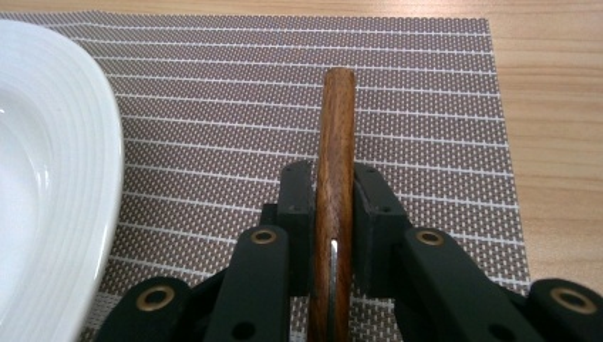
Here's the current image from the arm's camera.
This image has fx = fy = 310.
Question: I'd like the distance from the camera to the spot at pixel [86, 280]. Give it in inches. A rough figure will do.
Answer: Estimated at 3 inches.

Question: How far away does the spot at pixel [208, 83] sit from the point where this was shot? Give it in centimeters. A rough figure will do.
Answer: Close to 15 centimeters.

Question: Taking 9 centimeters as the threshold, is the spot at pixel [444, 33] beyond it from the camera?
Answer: yes

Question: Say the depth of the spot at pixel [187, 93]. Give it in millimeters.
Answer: 149 millimeters.

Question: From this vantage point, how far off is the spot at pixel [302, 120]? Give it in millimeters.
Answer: It's about 133 millimeters away.

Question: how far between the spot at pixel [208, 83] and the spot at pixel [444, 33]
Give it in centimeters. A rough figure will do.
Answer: Looks like 12 centimeters.

